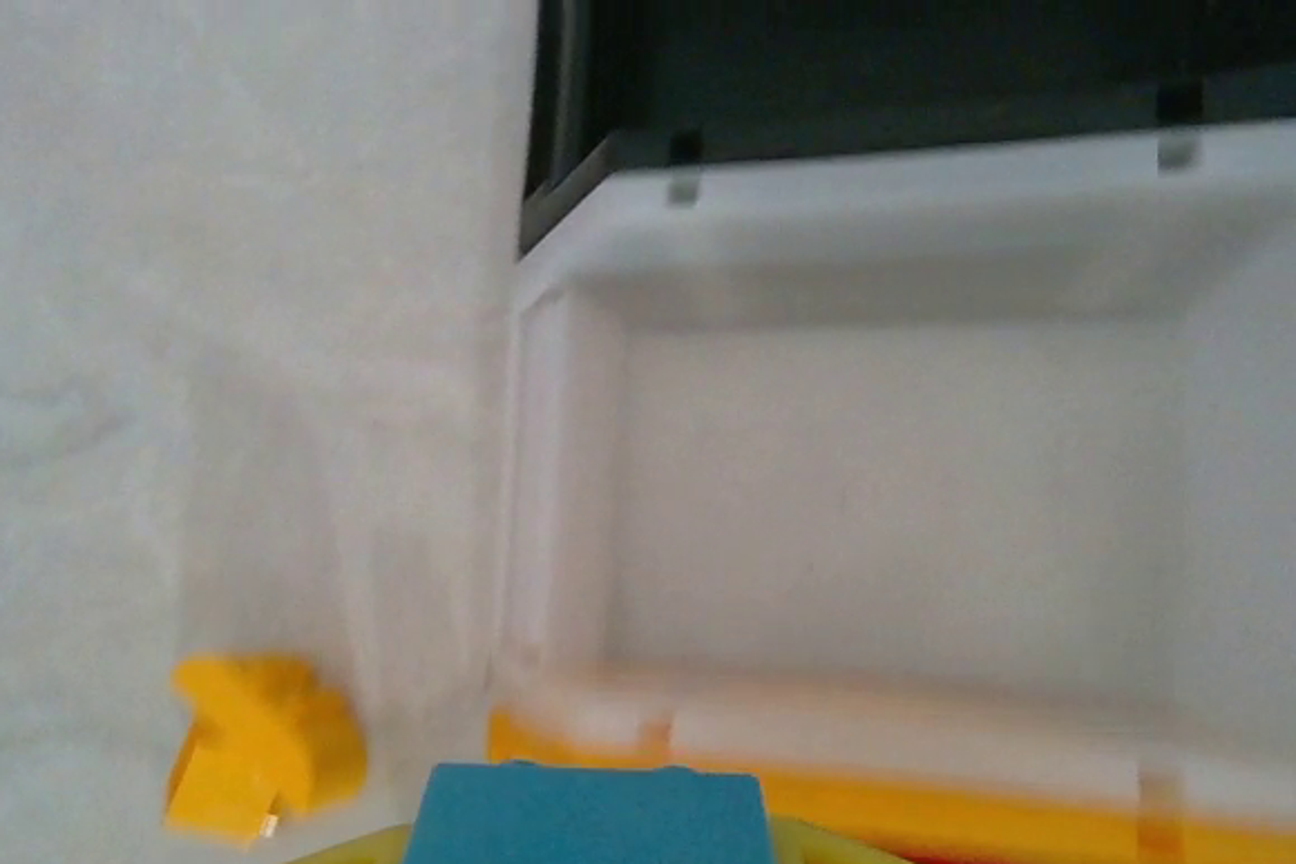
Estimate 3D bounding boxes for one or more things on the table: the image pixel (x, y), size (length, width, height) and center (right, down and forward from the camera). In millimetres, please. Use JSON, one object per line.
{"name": "yellow toy block", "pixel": [271, 711], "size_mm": [60, 26, 33], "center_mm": [-111, 87, 257]}

